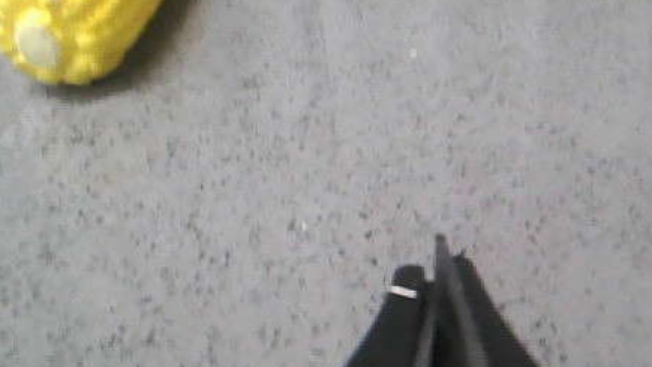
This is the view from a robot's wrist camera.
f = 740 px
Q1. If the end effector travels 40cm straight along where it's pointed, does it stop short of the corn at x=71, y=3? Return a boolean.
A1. false

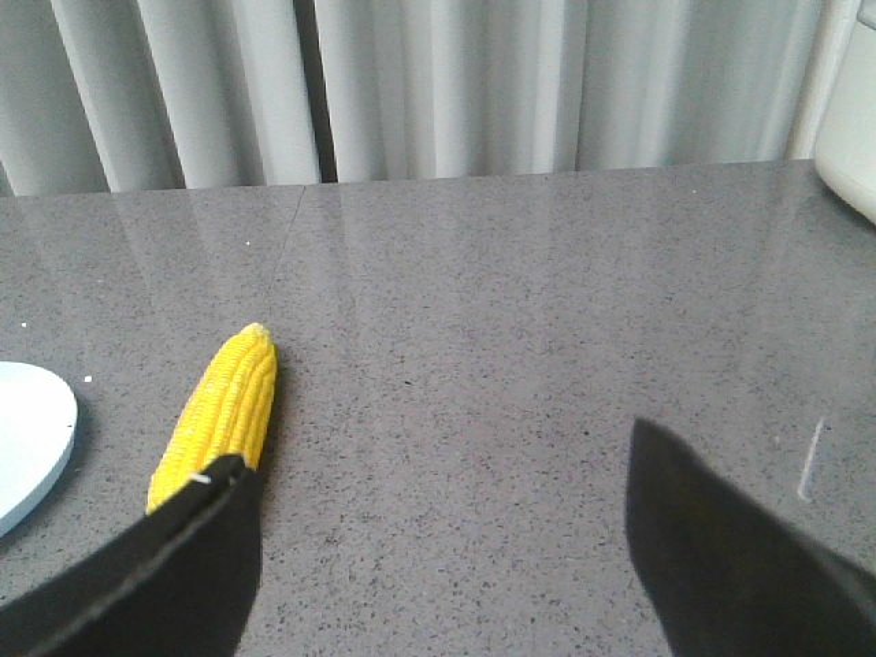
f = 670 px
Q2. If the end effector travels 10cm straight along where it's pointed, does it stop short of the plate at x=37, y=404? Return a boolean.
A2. true

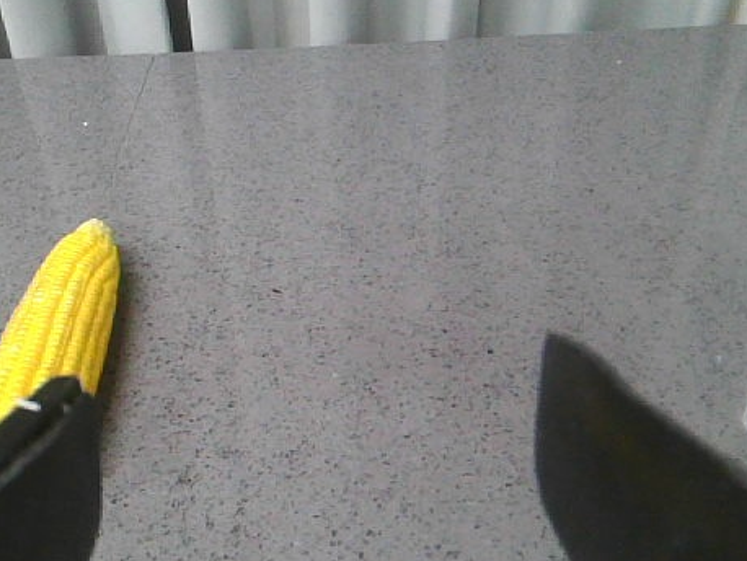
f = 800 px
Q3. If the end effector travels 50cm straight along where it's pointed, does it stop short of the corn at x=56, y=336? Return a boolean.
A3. false

